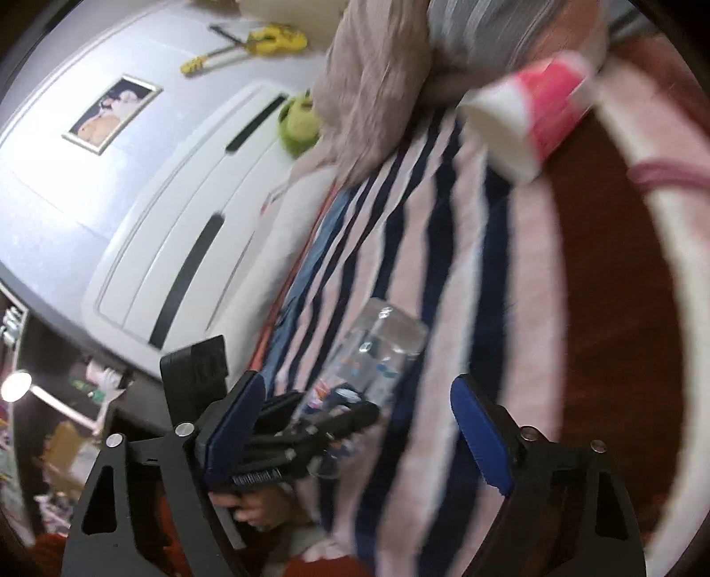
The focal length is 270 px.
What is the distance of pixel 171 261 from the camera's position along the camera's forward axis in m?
0.79

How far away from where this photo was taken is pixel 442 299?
0.685 feet

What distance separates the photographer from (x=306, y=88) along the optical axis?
132.6 cm

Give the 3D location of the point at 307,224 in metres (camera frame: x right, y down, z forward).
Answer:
(-0.104, -0.174, 0.586)

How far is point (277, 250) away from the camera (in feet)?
1.82

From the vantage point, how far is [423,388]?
0.19 meters

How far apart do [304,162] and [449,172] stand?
63.9cm

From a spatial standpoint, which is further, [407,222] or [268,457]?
[407,222]

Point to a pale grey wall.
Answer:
(49, 178)

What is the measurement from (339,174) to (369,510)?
22.77 inches

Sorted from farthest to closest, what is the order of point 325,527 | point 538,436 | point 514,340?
1. point 325,527
2. point 514,340
3. point 538,436

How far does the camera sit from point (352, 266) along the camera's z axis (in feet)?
1.19

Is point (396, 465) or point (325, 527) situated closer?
point (396, 465)

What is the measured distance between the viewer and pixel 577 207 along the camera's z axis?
12.3cm

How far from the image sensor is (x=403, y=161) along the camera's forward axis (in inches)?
16.50

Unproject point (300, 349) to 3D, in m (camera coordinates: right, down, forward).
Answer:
(-0.077, 0.067, 0.384)

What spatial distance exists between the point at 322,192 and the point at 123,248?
757mm

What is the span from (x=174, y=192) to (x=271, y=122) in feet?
1.88
